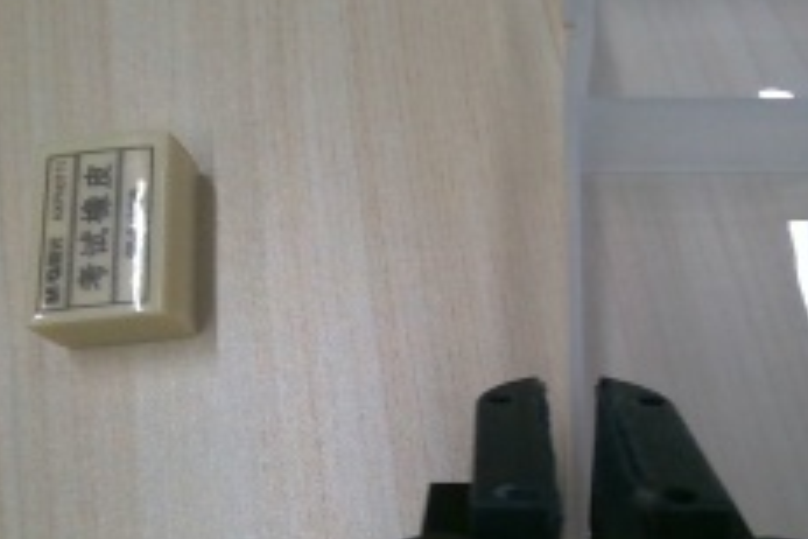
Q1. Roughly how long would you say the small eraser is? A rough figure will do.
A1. 3 cm.

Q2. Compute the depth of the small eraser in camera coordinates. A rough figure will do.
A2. 12 cm.

